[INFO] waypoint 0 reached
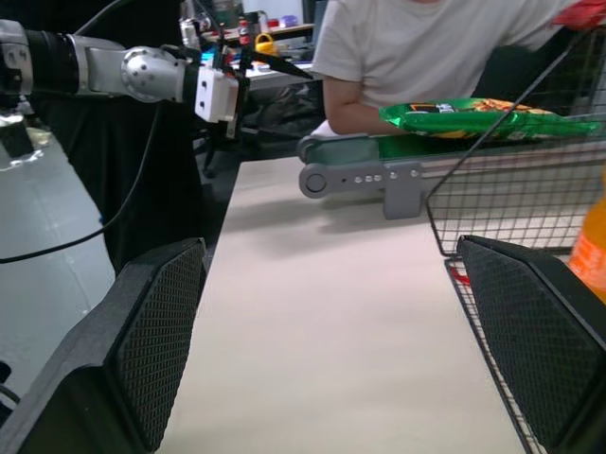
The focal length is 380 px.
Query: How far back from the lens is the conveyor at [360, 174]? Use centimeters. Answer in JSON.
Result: {"answer_cm": 41.3}
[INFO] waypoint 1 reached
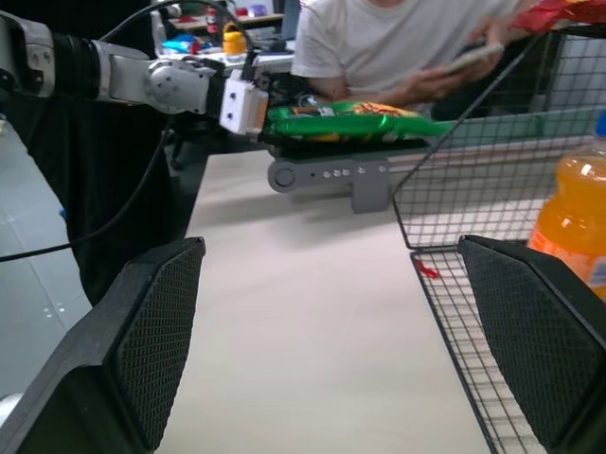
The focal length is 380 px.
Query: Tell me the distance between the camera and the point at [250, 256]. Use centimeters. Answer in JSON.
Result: {"answer_cm": 39.7}
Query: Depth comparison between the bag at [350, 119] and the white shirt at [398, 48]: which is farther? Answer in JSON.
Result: {"answer": "white shirt"}
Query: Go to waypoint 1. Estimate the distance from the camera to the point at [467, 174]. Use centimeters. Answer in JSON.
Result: {"answer_cm": 44.6}
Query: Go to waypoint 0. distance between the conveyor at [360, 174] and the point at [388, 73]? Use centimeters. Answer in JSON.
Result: {"answer_cm": 49.9}
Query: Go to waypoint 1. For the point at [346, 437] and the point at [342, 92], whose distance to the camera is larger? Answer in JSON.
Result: {"answer": "point at [342, 92]"}
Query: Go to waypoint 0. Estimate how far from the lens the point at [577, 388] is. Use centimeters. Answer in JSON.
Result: {"answer_cm": 6.1}
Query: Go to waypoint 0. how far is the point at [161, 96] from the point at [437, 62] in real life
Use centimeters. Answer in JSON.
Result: {"answer_cm": 64.3}
